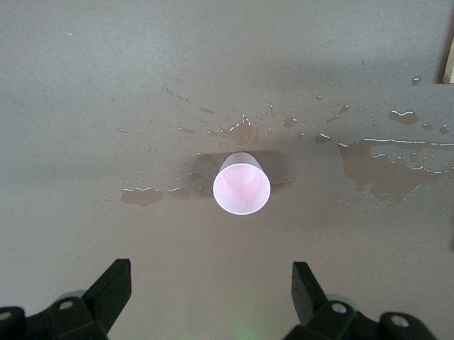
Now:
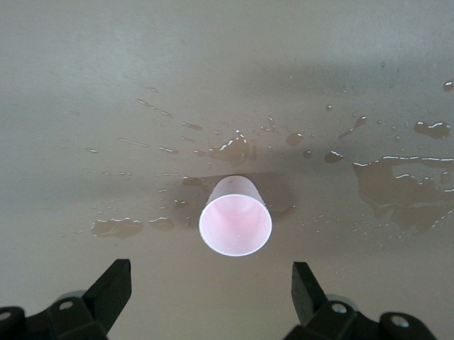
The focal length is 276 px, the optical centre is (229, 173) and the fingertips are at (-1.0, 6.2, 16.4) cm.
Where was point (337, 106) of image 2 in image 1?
[325, 96]
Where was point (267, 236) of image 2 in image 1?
[266, 198]
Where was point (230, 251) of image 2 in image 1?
[236, 211]
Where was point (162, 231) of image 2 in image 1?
[178, 199]
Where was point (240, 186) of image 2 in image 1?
[245, 159]
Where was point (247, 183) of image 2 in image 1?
[251, 158]
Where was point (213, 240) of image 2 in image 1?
[223, 202]
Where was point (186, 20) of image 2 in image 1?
[204, 24]
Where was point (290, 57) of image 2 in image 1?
[287, 55]
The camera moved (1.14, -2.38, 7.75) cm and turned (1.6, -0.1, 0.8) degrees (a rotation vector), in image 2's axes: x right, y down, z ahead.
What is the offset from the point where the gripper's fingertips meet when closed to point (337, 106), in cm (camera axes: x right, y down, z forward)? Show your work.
Same point in image 1: (325, 96)
Lens distortion: small
Corrected for the turn = (325, 96) rotated by (-1.6, 0.1, -0.8) degrees = (324, 103)
Shift in x = 324 - 337 = -13 px
Pixels from centre = 324 - 229 = 95 px
Depth = (focal length * move right - pixels from centre * move ahead) / shift = (276 * 1.14 - 95 * 7.75) / (-13) = (314.64 - 736.25) / (-13) = -421.61 / (-13) = 32.4 cm
Right of the camera = (x - centre x) * depth / focal length = (337 - 229) * 32.4 / 276 = 12.7 cm
Down from the camera = (y - centre y) * depth / focal length = (106 - 173) * 32.4 / 276 = -7.9 cm
Offset = (right, down, depth) - fingertips = (12.7, -7.9, 32.4) - (-1.0, 6.2, 16.4) = (13.7, -14.1, 16.0) cm
Between the fingers? no
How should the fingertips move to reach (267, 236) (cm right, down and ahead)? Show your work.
Same point in image 1: (266, 198)
Lens distortion: small
Corrected for the turn = (266, 198) rotated by (-1.6, 0.1, -0.8) degrees = (267, 205)
Shift in y = 205 - 236 = -31 px
Pixels from centre = 205 - 173 = 32 px
Depth = (focal length * move down - pixels from centre * move ahead) / shift = (276 * (-2.38) - 32 * 7.75) / (-31) = (-656.88 - 248) / (-31) = -904.88 / (-31) = 29.2 cm
Right of the camera = (x - centre x) * depth / focal length = (267 - 229) * 29.2 / 276 = 4.0 cm
Down from the camera = (y - centre y) * depth / focal length = (236 - 173) * 29.2 / 276 = 6.7 cm
Offset = (right, down, depth) - fingertips = (4.0, 6.7, 29.2) - (-1.0, 6.2, 16.4) = (5.0, 0.5, 12.8) cm
Between the fingers? no
